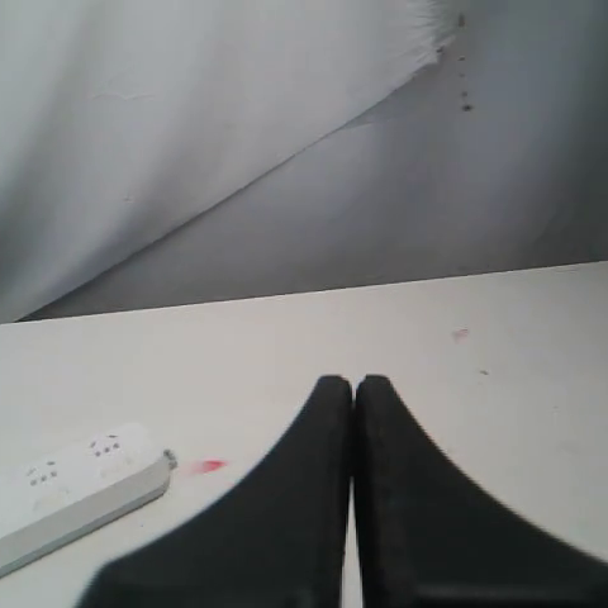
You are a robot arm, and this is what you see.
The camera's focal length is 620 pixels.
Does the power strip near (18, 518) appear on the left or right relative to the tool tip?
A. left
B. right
A.
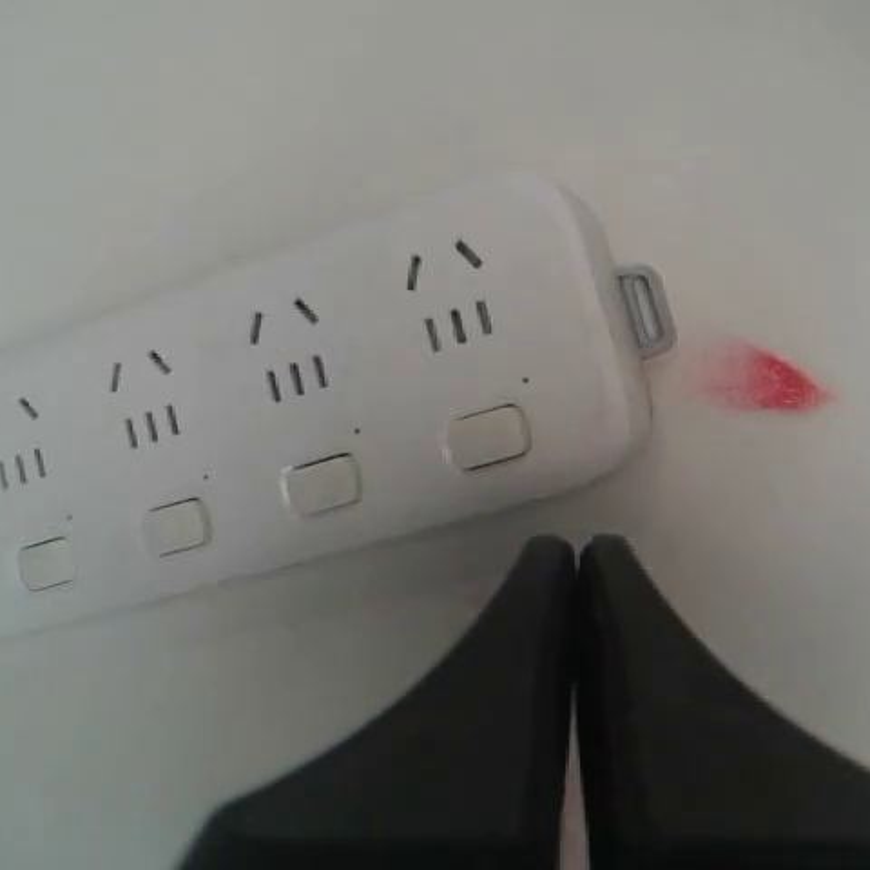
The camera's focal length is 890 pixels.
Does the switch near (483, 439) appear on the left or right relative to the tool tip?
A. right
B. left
B.
